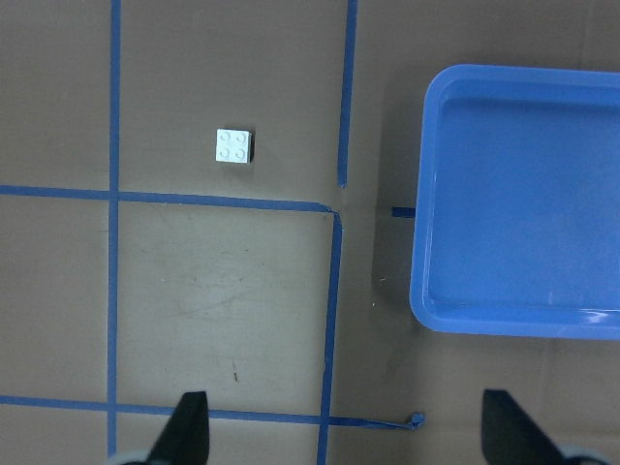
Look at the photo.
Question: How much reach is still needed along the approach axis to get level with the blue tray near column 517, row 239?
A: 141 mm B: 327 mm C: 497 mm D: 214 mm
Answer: B: 327 mm

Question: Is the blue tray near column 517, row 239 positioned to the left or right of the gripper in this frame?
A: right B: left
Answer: A: right

